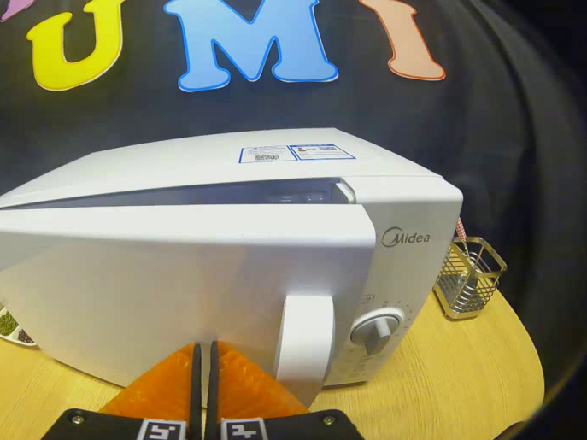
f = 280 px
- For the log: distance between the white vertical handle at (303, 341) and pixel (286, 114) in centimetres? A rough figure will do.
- roughly 54cm
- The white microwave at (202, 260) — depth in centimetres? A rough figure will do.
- roughly 11cm
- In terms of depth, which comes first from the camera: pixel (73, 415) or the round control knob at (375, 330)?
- pixel (73, 415)
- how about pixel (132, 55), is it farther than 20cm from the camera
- yes
